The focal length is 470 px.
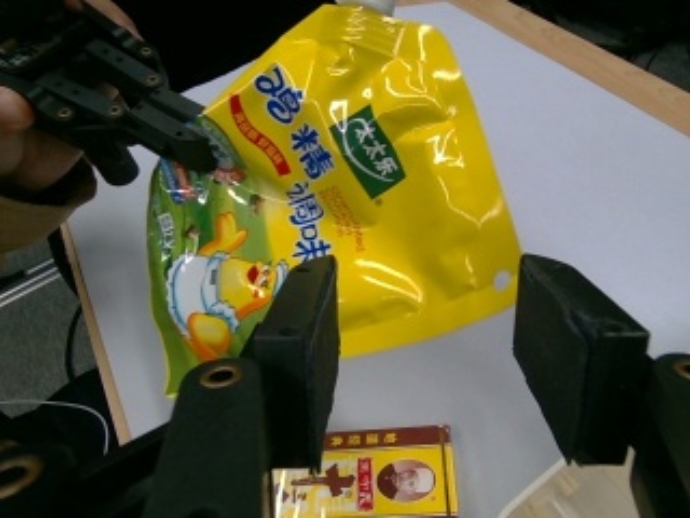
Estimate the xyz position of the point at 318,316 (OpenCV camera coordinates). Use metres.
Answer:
(-0.004, 0.009, 0.077)

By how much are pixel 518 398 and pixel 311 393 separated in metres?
0.260

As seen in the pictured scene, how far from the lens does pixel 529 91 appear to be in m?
0.458

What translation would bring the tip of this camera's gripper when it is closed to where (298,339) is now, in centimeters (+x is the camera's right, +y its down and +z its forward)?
(-2.6, 0.5, -4.1)

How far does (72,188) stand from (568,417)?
0.367m

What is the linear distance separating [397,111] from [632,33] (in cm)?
171.5

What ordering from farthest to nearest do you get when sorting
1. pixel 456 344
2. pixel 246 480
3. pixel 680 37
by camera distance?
pixel 680 37, pixel 456 344, pixel 246 480

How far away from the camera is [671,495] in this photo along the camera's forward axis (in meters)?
0.061

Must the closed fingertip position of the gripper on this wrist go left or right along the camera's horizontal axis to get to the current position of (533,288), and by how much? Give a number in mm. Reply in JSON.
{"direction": "right", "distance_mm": 17}

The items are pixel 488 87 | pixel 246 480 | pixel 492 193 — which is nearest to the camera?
pixel 246 480

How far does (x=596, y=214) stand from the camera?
35.9cm

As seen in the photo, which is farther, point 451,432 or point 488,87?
point 488,87

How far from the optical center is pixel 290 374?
70 millimetres

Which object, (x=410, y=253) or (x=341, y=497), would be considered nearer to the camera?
(x=410, y=253)

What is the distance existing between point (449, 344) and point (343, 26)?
0.730 feet

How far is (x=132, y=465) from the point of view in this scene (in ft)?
0.211

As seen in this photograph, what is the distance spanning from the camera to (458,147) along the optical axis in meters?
0.168

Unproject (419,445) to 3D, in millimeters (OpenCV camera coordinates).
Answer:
(43, 108, 268)

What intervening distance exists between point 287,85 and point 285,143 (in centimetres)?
2.3

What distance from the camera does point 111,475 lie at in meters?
0.064

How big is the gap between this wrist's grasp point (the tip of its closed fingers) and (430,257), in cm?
6.6

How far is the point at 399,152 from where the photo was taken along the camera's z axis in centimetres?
17.2

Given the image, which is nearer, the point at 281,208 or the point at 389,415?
the point at 281,208

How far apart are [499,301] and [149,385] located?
0.930ft

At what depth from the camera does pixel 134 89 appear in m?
0.251

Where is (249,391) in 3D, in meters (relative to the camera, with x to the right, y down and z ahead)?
(-0.013, 0.018, 0.064)

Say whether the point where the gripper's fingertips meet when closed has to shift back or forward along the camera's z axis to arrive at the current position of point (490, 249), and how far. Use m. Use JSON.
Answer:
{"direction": "forward", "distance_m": 0.057}
